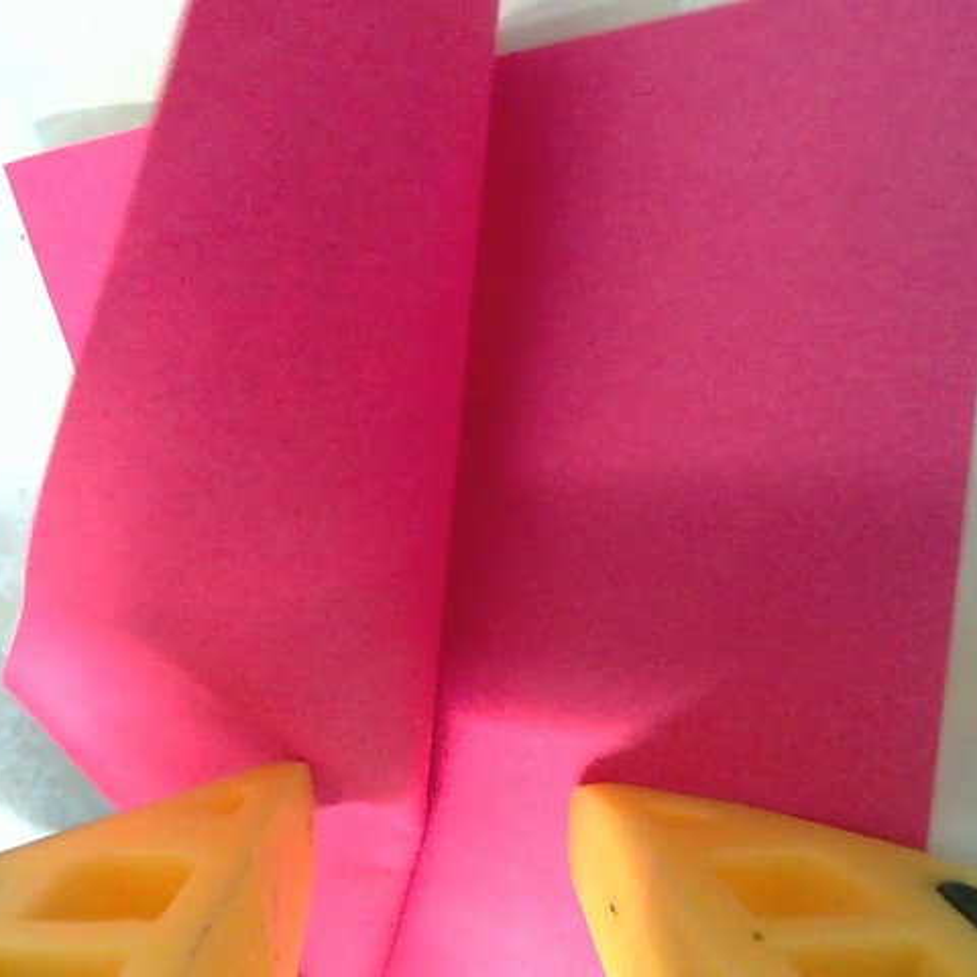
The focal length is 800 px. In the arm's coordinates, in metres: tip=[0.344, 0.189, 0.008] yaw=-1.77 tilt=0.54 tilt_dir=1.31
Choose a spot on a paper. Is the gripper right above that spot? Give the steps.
Paper: at (737, 239)
Spot straight below the gripper: (475, 783)
Offset right in the image ≈ 0.022 m
Offset up in the image ≈ 0.064 m
Image right, in the arm's axes = (cos(yaw), sin(yaw)) = (cos(-1.77), sin(-1.77)) = (-0.198, -0.980)
Image up, in the arm's axes = (-sin(yaw), cos(yaw)) = (0.980, -0.198)
Move = offset right * image right + offset up * image up = 0.022 * (-0.198, -0.980) + 0.064 * (0.980, -0.198) = (0.058, -0.034) m
Goal = tip + move = (0.344, 0.189) + (0.058, -0.034) = (0.402, 0.155) m
Length of the move = sqrt(0.058^2 + (-0.034)^2) = 0.067 m
Lined up (within 0.02 m)? 0.067 >= 0.02, so no
